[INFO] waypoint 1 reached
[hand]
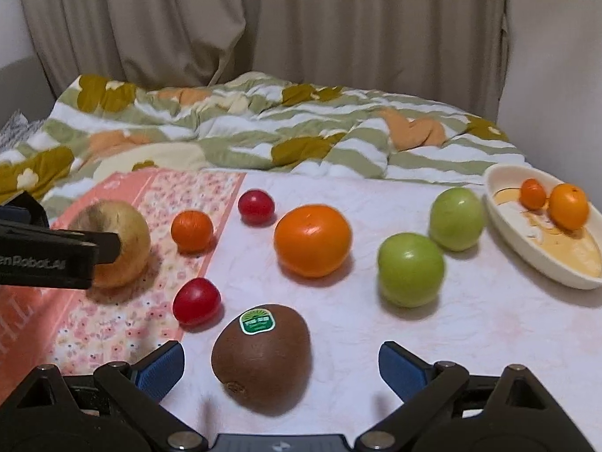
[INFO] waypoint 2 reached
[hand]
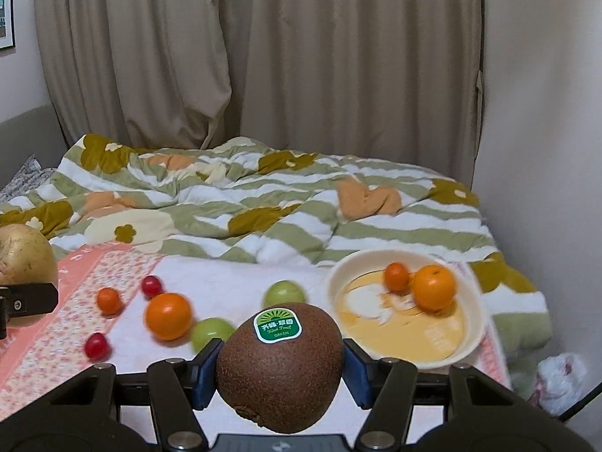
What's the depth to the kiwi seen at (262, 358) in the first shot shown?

7 inches

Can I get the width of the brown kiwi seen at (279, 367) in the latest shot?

2 inches

